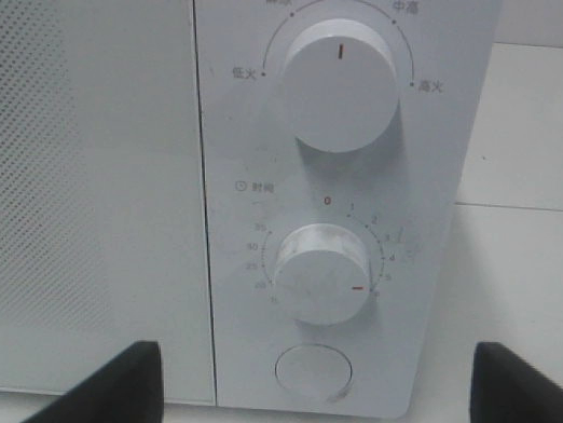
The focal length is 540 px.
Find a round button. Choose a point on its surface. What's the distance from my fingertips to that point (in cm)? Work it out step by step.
Where the fingertips would meet: at (320, 378), depth ≈ 12.0 cm
Round button: at (314, 372), depth ≈ 25.1 cm
Forward = object depth - fingertip depth = 25.1 - 12.0 = 13.1 cm
Right of the fingertips ≈ -0.2 cm
Down from the fingertips ≈ 3.1 cm
Straight-line distance = √(forward² + right² + down²) = √(13.1² + (-0.2)² + 3.1²) = 13.5 cm
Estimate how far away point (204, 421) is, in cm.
27.9
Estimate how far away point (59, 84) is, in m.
0.183
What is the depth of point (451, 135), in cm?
18.6
